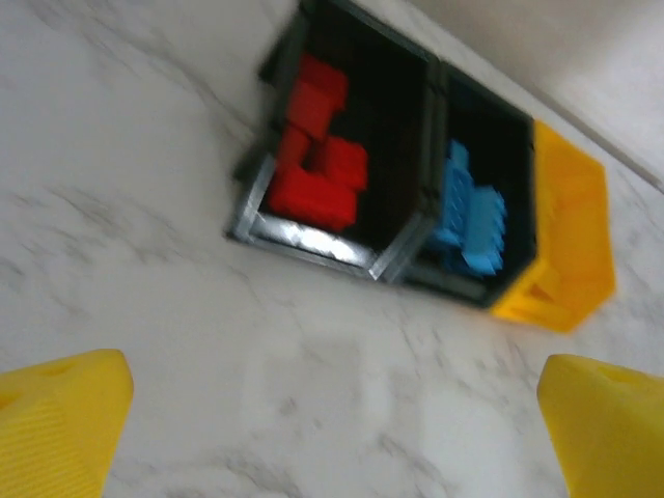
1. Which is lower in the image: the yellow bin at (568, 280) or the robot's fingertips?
the robot's fingertips
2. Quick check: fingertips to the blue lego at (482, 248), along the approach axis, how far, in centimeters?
21.5 centimeters
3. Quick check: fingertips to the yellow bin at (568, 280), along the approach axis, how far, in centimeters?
28.2 centimeters
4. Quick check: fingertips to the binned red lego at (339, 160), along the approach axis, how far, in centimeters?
21.9 centimeters
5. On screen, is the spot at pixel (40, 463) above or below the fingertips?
below
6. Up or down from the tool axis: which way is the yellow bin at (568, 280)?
down
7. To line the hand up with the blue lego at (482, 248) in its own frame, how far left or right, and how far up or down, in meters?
right: 0.117 meters, then down: 0.087 meters
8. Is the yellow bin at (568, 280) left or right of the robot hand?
right
